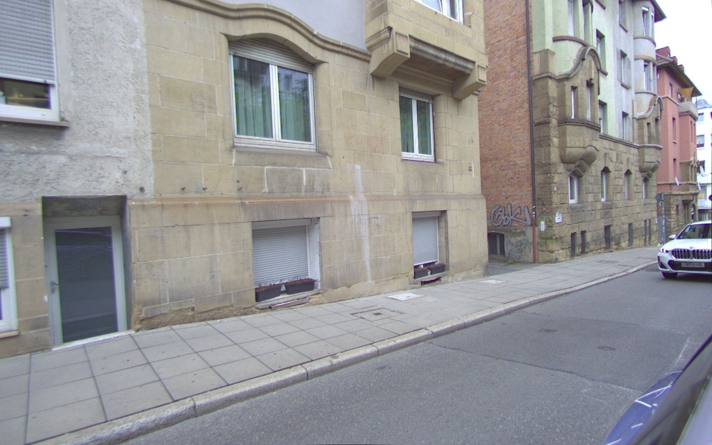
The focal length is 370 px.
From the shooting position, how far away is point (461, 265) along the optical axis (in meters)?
10.1

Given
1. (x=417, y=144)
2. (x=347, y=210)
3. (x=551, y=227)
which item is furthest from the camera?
(x=551, y=227)

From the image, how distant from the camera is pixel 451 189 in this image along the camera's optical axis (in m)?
10.0

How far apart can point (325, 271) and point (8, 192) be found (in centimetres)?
470

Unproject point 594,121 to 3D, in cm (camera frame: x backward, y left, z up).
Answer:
(-1500, -990, 380)

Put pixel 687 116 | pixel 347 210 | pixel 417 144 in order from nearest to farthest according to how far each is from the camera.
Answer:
pixel 347 210
pixel 417 144
pixel 687 116

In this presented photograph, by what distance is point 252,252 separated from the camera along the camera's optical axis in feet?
21.1

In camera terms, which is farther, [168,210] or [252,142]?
[252,142]

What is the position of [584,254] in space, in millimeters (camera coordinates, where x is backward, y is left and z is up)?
(-16054, -10163, -1529)

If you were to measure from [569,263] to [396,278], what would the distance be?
872cm

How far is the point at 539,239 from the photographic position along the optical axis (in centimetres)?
1461

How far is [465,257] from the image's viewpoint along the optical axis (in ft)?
33.5

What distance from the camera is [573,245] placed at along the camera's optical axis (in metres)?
15.4

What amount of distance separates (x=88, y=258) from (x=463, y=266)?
8455mm

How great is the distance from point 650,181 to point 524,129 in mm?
15926

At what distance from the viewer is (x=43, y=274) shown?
14.6 ft

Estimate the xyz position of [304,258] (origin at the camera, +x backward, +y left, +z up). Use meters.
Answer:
(-7.35, 0.94, -0.77)

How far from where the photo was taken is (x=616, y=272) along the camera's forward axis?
38.2 ft

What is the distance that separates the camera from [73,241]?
5.34m

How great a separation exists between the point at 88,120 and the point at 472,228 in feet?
29.6

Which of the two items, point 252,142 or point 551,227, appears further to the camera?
point 551,227

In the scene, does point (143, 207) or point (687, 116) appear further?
point (687, 116)

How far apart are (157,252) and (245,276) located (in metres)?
1.39
